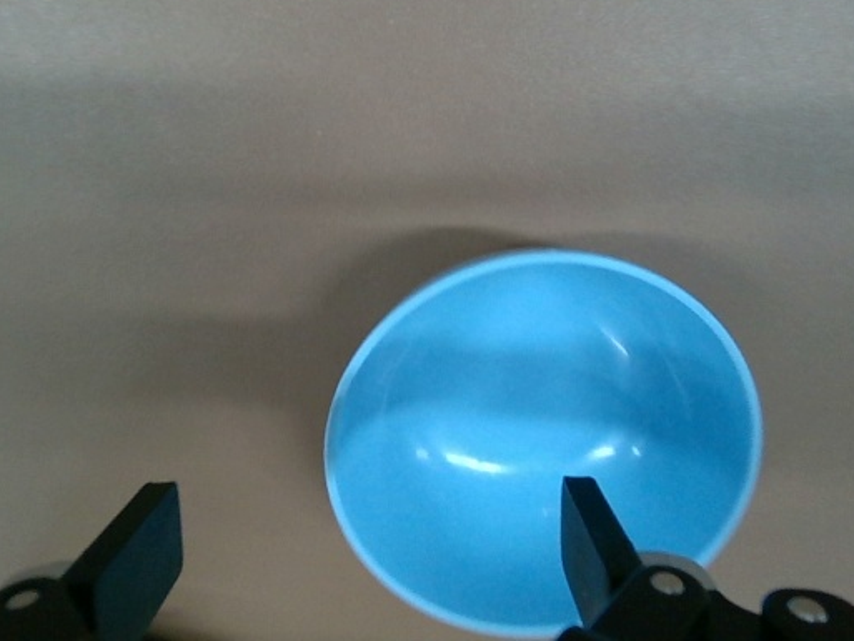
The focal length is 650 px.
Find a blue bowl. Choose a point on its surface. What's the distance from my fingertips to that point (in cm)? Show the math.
Where the fingertips would meet: pixel (374, 492), depth: about 16.4 cm
Blue bowl: pixel (533, 367), depth: about 24.5 cm
Ahead = object depth - fingertip depth = 24.5 - 16.4 = 8.1 cm
Right of the fingertips: about 5.5 cm
Down from the fingertips: about -1.7 cm
Straight-line distance = sqrt(ahead^2 + right^2 + down^2) = sqrt(8.1^2 + 5.5^2 + (-1.7)^2) = 9.9 cm
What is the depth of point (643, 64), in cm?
22.1
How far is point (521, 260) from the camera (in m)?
0.190
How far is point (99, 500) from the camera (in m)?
0.268
